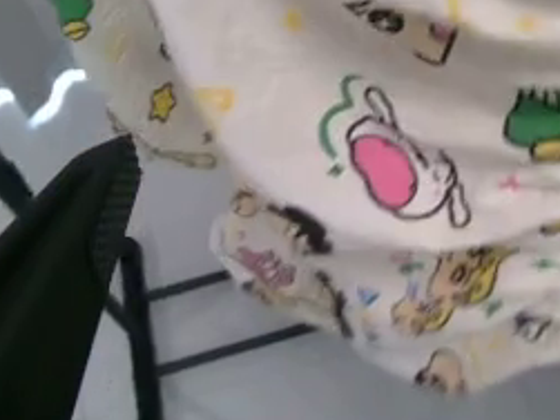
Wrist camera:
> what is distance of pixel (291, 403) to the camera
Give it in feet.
4.0 feet
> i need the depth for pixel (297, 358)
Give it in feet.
4.1 feet
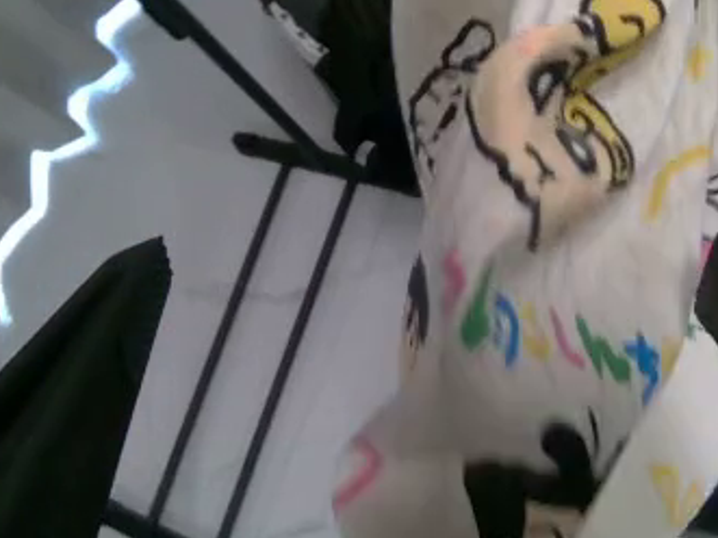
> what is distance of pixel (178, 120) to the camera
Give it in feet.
4.8 feet
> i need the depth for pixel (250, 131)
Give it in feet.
4.6 feet
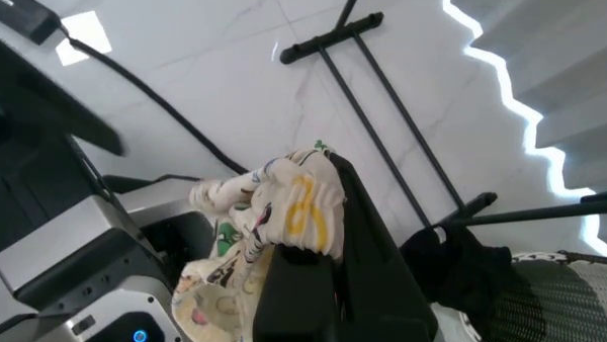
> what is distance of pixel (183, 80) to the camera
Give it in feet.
3.2 feet
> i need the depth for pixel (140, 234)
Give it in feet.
1.5 feet
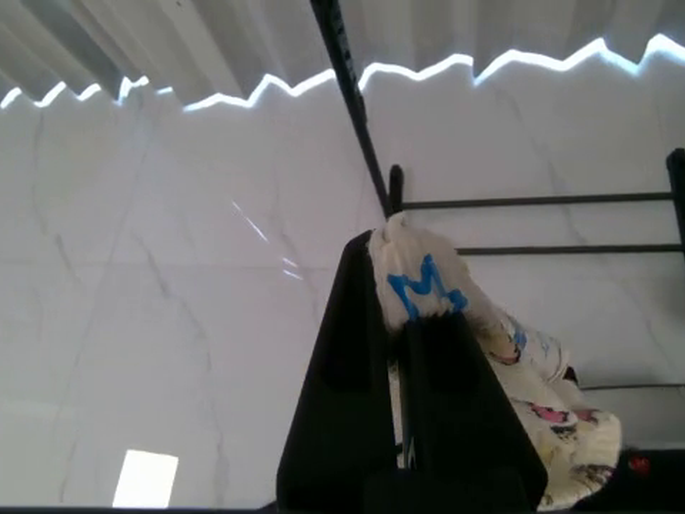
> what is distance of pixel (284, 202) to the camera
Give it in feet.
4.6 feet
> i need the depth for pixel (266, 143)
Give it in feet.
4.9 feet
